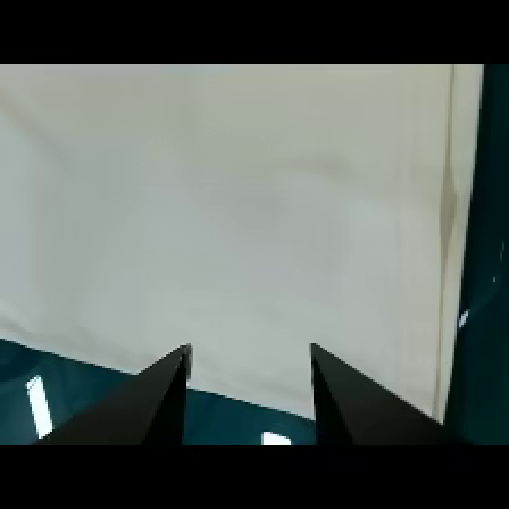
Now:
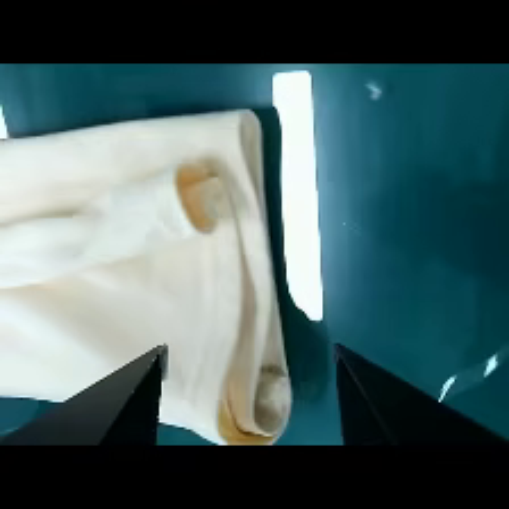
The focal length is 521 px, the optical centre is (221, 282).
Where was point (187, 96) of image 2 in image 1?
out of view
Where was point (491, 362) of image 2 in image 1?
out of view
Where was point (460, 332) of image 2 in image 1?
out of view
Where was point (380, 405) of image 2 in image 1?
on the gripper
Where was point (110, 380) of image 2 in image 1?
on the gripper
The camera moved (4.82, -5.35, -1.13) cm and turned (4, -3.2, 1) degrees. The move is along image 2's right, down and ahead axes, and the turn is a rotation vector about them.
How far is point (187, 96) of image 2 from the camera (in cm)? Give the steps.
Same point in image 1: out of view, so can't triangulate
Estimated depth ≈ 25.4 cm
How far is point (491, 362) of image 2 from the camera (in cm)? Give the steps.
Same point in image 1: out of view, so can't triangulate
Estimated depth ≈ 23.2 cm
